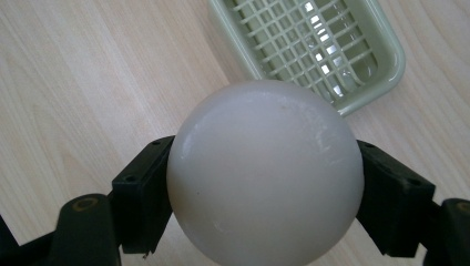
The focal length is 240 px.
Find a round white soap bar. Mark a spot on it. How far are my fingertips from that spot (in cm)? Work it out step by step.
Where the fingertips would meet: at (253, 151), depth ≈ 11.2 cm
Round white soap bar: at (265, 180), depth ≈ 7.0 cm
Ahead = object depth - fingertip depth = 7.0 - 11.2 = -4.2 cm
Right of the fingertips ≈ 0.0 cm
Down from the fingertips ≈ 0.5 cm
Straight-line distance = √(ahead² + right² + down²) = √((-4.2)² + 0.0² + 0.5²) = 4.2 cm
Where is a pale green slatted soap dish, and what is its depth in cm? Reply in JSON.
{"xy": [320, 44], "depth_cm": 15.5}
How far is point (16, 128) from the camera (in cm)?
18.1
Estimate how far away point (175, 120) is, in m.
0.178
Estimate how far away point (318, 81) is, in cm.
16.0
